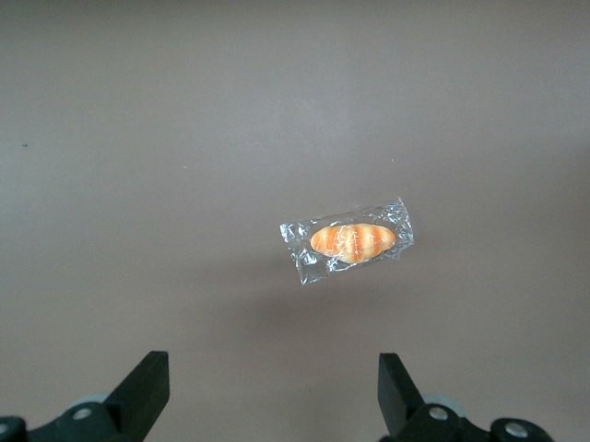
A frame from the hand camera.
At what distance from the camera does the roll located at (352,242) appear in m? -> 0.559
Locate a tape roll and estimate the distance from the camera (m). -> Not found
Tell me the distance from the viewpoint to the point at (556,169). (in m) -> 0.559
